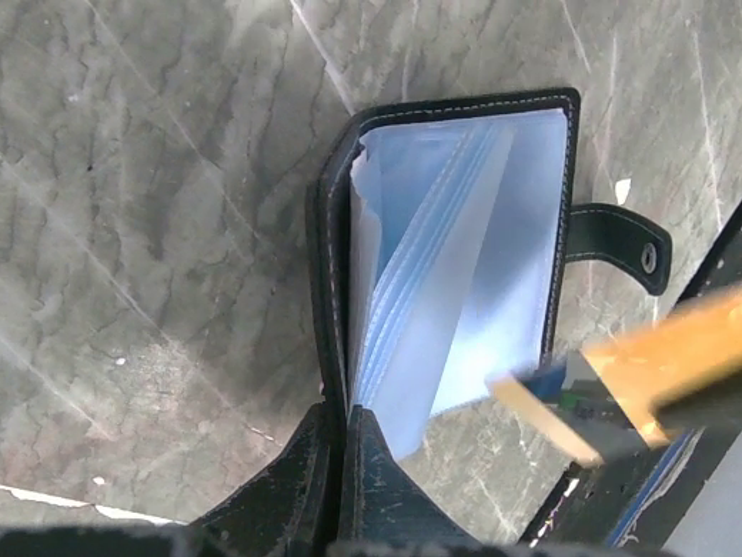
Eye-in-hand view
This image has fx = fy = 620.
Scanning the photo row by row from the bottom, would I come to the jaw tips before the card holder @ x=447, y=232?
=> Yes
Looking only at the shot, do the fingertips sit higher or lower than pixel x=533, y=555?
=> Higher
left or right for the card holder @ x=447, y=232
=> Right
